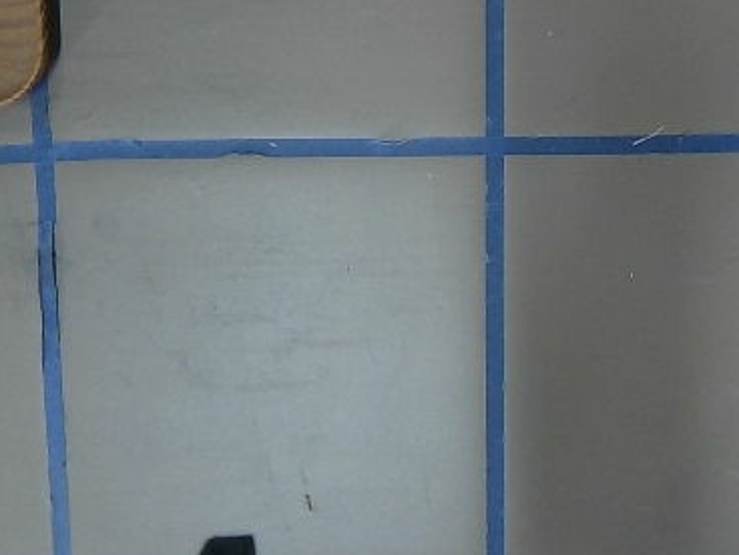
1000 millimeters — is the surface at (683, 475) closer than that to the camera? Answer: yes
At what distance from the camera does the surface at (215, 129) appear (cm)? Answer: 50.1 centimeters
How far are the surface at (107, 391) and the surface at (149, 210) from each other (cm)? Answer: 10.3 centimeters
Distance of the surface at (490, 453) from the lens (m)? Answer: 0.513 meters
